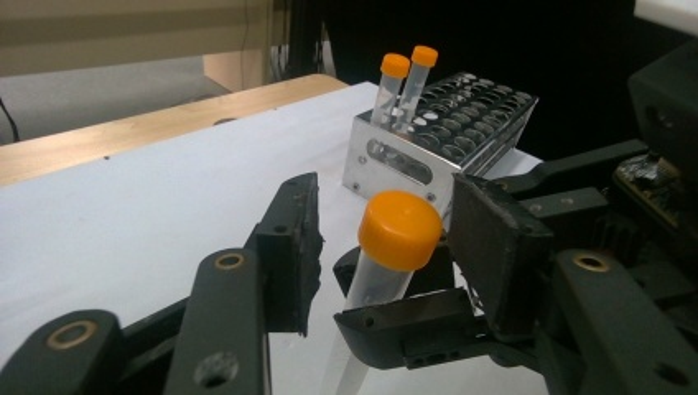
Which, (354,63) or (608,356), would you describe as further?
(354,63)

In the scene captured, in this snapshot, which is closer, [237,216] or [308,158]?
[237,216]

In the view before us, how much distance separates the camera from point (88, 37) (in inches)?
46.73

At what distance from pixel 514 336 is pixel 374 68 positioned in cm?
134.5

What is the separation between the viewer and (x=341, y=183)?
1.153 ft

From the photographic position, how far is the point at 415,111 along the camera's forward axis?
12.87 inches

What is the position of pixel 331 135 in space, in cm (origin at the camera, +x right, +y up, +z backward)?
(-1.8, 7.2, -42.4)

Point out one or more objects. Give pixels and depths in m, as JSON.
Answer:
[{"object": "tube", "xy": [379, 272], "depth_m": 0.096}]

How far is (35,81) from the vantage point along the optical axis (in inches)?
69.73

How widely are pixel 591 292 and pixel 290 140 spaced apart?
0.365m

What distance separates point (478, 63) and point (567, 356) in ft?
3.567

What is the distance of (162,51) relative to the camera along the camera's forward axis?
1.379m

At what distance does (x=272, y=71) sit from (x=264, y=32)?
19.8cm

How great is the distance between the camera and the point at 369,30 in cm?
126.2

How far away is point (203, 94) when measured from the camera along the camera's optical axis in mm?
1954

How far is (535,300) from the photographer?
7.2 cm

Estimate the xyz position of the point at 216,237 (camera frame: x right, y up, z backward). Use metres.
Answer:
(-0.099, -0.031, -0.269)

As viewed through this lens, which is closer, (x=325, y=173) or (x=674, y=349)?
(x=674, y=349)
